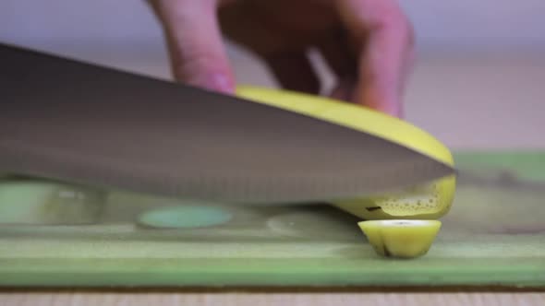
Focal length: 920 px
The banana at (377,126) and the spot at (314,181) are 56 mm apart.
The spot at (430,201) and the spot at (373,262) are 41 mm apart.
The depth of the banana at (377,126) is 374 mm.
